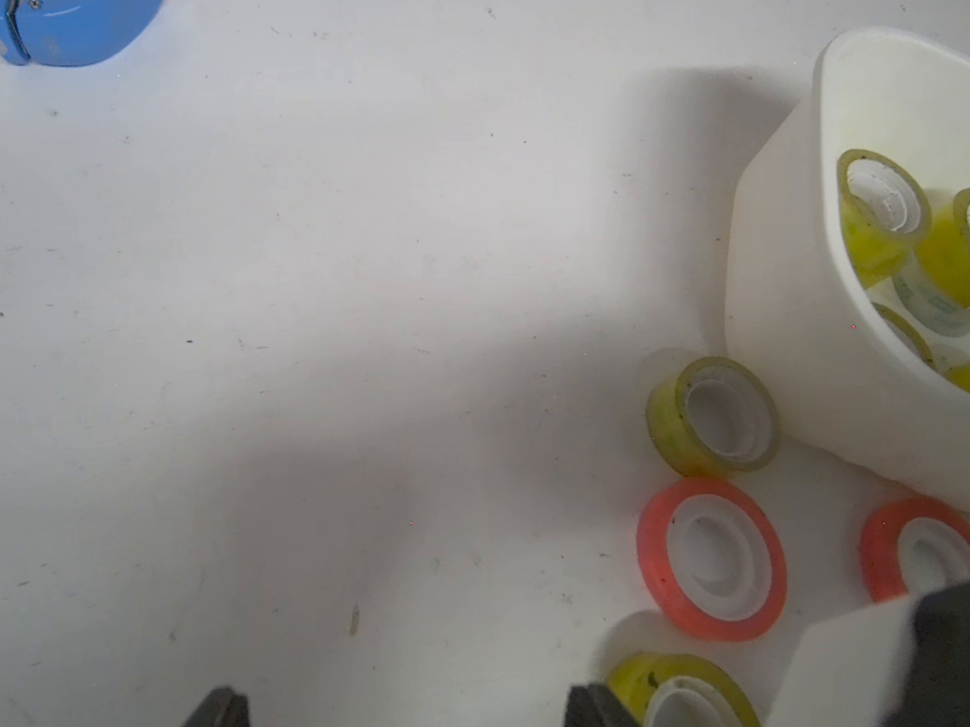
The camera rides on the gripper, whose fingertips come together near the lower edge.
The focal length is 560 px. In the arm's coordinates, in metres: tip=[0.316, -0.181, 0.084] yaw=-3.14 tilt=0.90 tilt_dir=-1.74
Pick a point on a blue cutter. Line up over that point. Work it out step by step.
Blue cutter: pixel (67, 21)
Spot straight below the gripper: (359, 686)
Offset right in the image ≈ -0.118 m
Offset up in the image ≈ 0.208 m
Image right, in the arm's axes = (cos(yaw), sin(yaw)) = (cos(-3.14), sin(-3.14)) = (-1.000, -0.002)
Image up, in the arm's axes = (-sin(yaw), cos(yaw)) = (0.002, -1.000)
Move = offset right × image right + offset up × image up = -0.118 × (-1.000, -0.002) + 0.208 × (0.002, -1.000) = (0.118, -0.208) m
Target = tip + move = (0.316, -0.181) + (0.118, -0.208) = (0.434, -0.389) m
Distance to move = √(0.118² + (-0.208)²) = 0.239 m
Lined up before moving (within 0.02 m)? 0.239 ≥ 0.02, so no
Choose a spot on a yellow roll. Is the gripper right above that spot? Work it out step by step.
Yellow roll: pixel (714, 430)
Spot straight below the gripper: (359, 686)
Offset right in the image ≈ 0.132 m
Offset up in the image ≈ 0.081 m
Image right, in the arm's axes = (cos(yaw), sin(yaw)) = (cos(-3.14), sin(-3.14)) = (-1.000, -0.002)
Image up, in the arm's axes = (-sin(yaw), cos(yaw)) = (0.002, -1.000)
Move = offset right × image right + offset up × image up = 0.132 × (-1.000, -0.002) + 0.081 × (0.002, -1.000) = (-0.132, -0.081) m
Target = tip + move = (0.316, -0.181) + (-0.132, -0.081) = (0.184, -0.262) m
Distance to move = √((-0.132)² + (-0.081)²) = 0.155 m
Lined up (within 0.02 m)? 0.155 ≥ 0.02, so no
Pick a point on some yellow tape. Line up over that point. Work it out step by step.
Yellow tape: pixel (879, 244)
Spot straight below the gripper: (359, 686)
Offset right in the image ≈ 0.202 m
Offset up in the image ≈ 0.150 m
Image right, in the arm's axes = (cos(yaw), sin(yaw)) = (cos(-3.14), sin(-3.14)) = (-1.000, -0.002)
Image up, in the arm's axes = (-sin(yaw), cos(yaw)) = (0.002, -1.000)
Move = offset right × image right + offset up × image up = 0.202 × (-1.000, -0.002) + 0.150 × (0.002, -1.000) = (-0.202, -0.150) m
Target = tip + move = (0.316, -0.181) + (-0.202, -0.150) = (0.114, -0.331) m
Distance to move = √((-0.202)² + (-0.150)²) = 0.252 m
Lined up before moving (within 0.02 m)? 0.252 ≥ 0.02, so no
